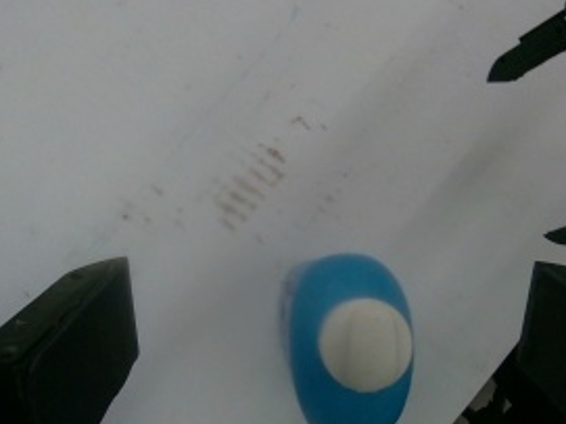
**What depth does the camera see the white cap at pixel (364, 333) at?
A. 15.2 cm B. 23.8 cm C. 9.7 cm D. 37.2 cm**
A

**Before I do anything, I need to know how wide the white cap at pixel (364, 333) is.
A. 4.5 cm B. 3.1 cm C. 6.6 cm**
B

